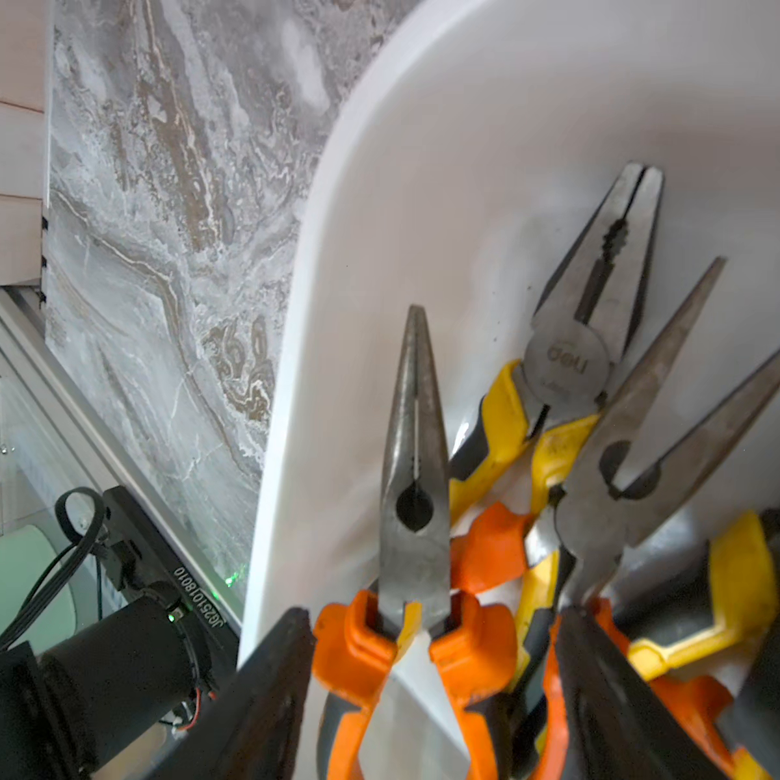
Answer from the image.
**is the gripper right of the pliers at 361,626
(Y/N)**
Y

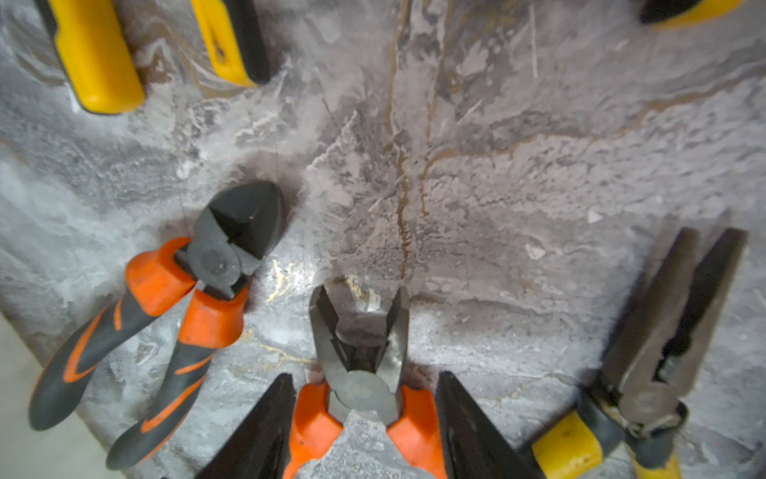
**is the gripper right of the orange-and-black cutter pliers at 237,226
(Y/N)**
Y

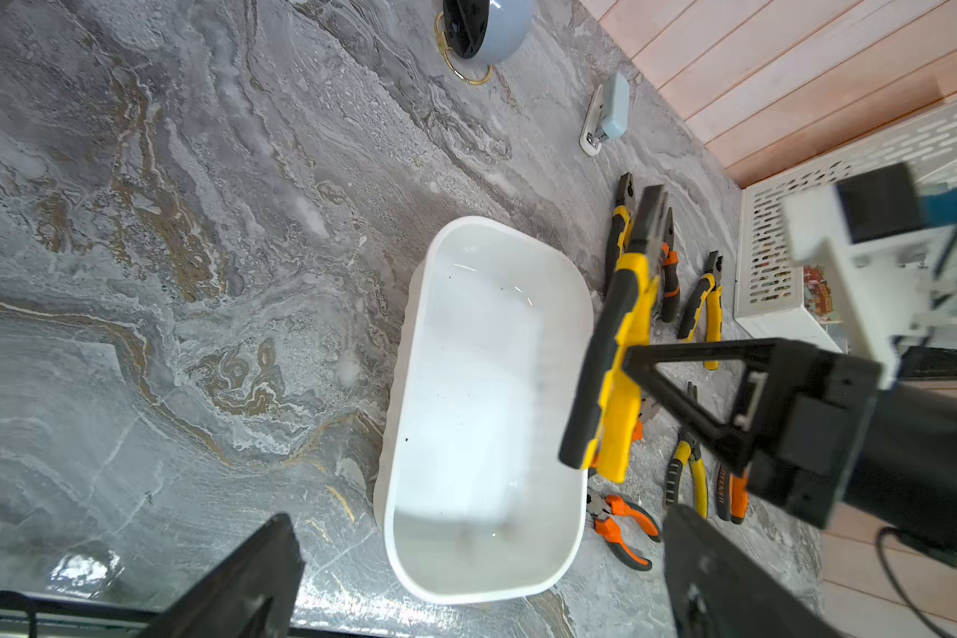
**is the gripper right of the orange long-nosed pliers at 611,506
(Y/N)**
N

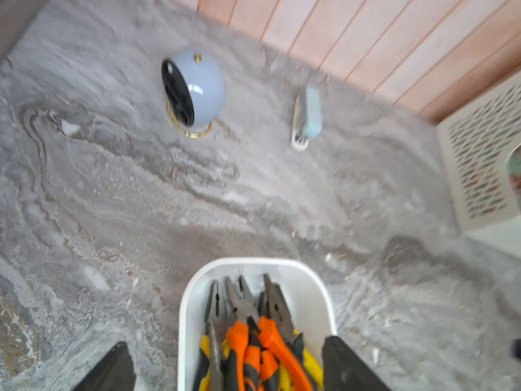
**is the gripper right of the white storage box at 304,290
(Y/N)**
N

